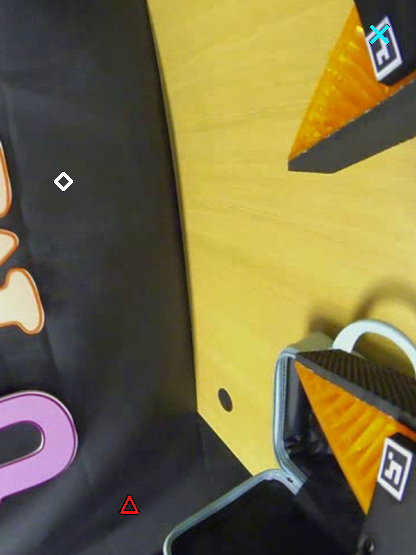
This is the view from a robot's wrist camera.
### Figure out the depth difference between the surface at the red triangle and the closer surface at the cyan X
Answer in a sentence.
That's about 686 mm.

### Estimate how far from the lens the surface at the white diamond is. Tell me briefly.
Estimated at 562 mm.

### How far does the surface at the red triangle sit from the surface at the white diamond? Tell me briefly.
Close to 765 mm.

